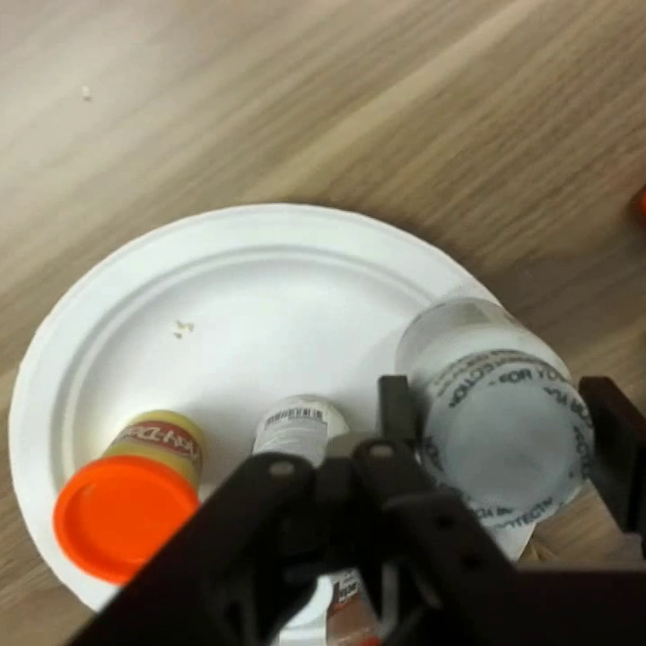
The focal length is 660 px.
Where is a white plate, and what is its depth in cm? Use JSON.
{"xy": [244, 310], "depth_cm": 26.6}
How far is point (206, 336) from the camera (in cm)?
26.9
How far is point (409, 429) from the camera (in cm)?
13.8
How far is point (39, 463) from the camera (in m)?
0.26
